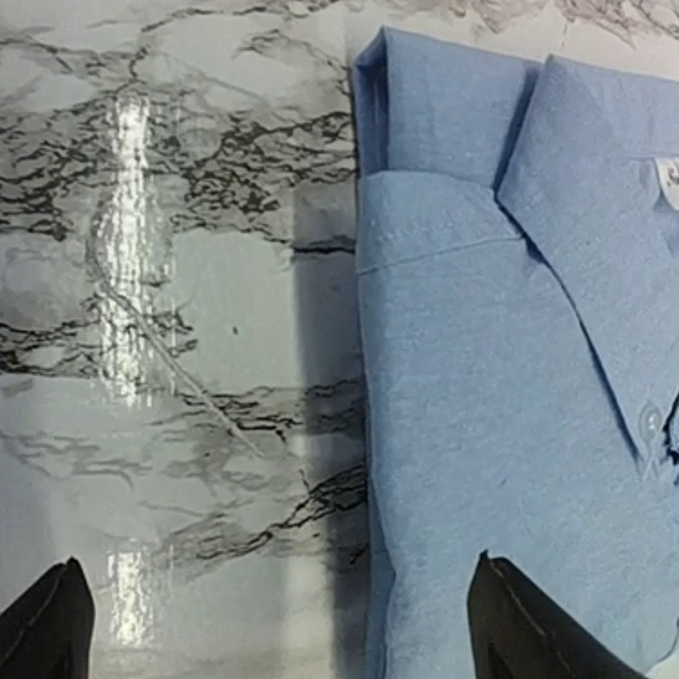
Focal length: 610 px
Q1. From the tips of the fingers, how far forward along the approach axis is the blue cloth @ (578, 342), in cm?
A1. 7.2 centimetres

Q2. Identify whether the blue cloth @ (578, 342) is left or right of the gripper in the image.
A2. Right

